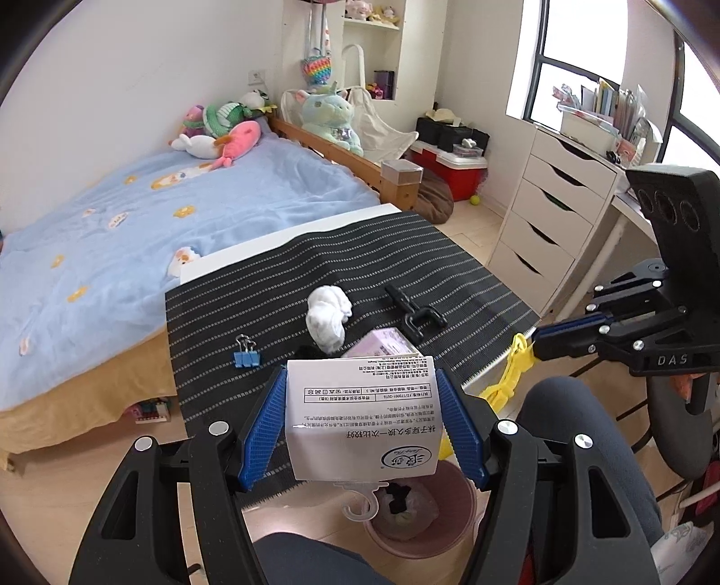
**Question:** Is it the point at (511, 183) or the point at (419, 243) that's closer to the camera? Answer in a sentence.
**Answer:** The closer one is the point at (419, 243).

**Question:** Quick one: depth of the point at (395, 385)? Roughly is fine. Tell me briefly.
**Answer:** Roughly 113 millimeters.

**Question:** What's the distance from my viewpoint to the point at (352, 536)? Roughly is fine. Answer in a sentence.
**Answer:** I'd estimate 485 millimeters.

**Question:** Is the point at (443, 264) in excess of 580 millimeters from the lens? Yes or no?
**Answer:** no

**Question:** Which sits closer to the camera, the point at (366, 228) or the point at (485, 103), in this frame? Answer in a sentence.
**Answer:** The point at (366, 228) is nearer.

